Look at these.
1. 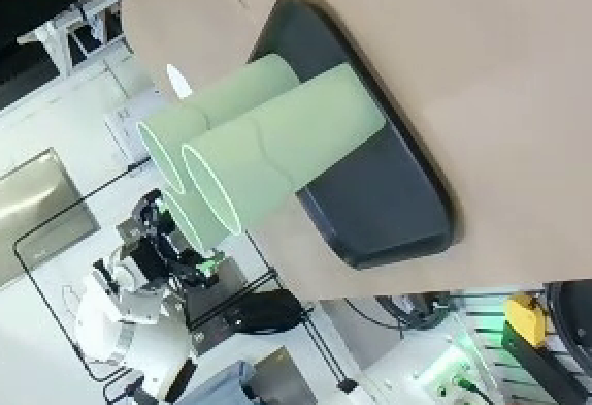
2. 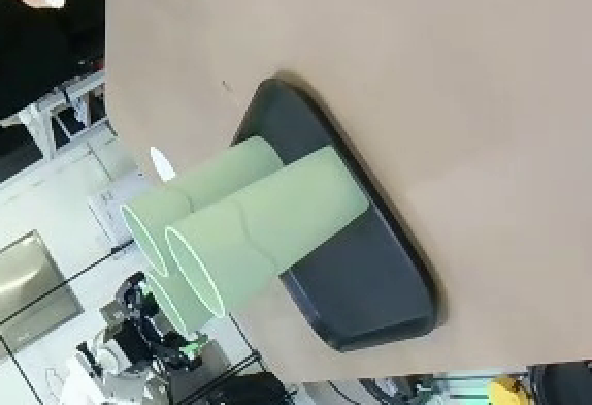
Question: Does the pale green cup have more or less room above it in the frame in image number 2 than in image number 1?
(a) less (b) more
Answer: (b) more

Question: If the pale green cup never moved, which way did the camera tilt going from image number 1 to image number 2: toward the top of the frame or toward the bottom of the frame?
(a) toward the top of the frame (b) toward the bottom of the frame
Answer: (a) toward the top of the frame

